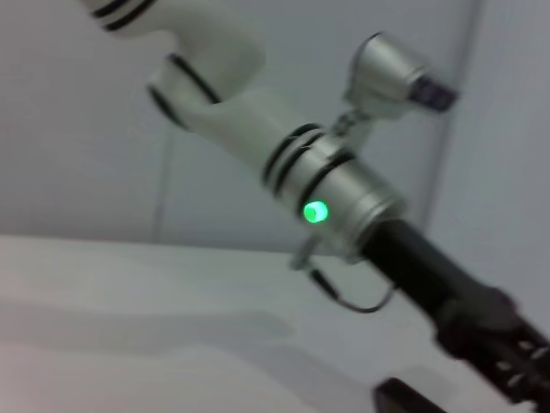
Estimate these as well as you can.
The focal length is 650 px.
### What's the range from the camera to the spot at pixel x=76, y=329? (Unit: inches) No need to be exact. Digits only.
23

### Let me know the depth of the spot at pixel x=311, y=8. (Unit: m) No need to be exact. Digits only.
0.80

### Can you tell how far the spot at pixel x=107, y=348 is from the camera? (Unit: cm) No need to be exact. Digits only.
55

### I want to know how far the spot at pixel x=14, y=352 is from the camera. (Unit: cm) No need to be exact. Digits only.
52

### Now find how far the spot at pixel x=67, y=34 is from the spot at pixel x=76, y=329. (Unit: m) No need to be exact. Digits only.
0.34

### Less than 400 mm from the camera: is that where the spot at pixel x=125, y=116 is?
No

